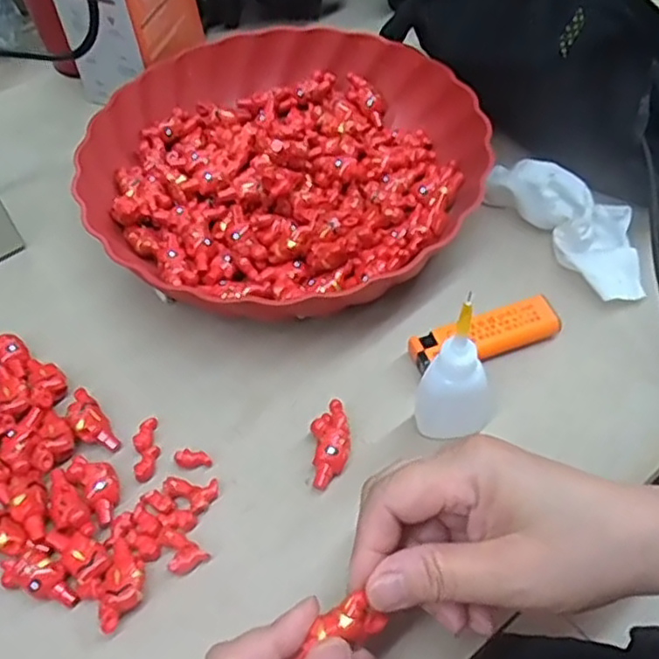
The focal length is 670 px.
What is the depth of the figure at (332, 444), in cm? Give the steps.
Endpoints: (336, 399), (320, 490)
Actual size ~ 4.6 cm
Size in the image = sqrt((336 - 320)**2 + (490 - 399)**2) = 92 px
Depth = focal length * actual size / size in the image = 670 * 4.6 / 92 = 33.5 cm
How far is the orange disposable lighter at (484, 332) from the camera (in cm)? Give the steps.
Endpoints: (414, 361), (556, 312)
Actual size ~ 8.2 cm
Size in the image = sqrt((556 - 414)**2 + (361 - 312)**2) = 150 px
Depth = focal length * actual size / size in the image = 670 * 8.2 / 150 = 36.6 cm
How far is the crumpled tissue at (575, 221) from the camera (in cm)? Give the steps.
Endpoints: (493, 167), (646, 295)
Actual size ~ 11.9 cm
Size in the image = sqrt((646 - 493)**2 + (295 - 167)**2) = 199 px
Depth = focal length * actual size / size in the image = 670 * 11.9 / 199 = 40.1 cm
